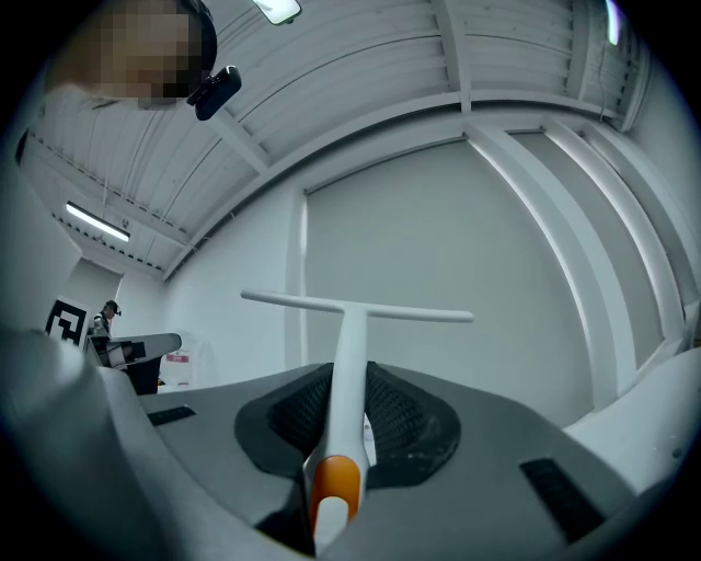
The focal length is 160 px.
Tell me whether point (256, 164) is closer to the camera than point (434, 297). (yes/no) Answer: no
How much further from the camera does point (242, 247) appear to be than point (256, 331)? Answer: 39.7 cm
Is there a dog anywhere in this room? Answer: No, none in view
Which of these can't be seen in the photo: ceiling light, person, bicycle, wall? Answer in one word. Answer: Bicycle
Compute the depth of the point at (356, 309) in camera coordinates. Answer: 14.0 cm
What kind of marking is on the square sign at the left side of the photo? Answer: A blocky black-and-white pattern
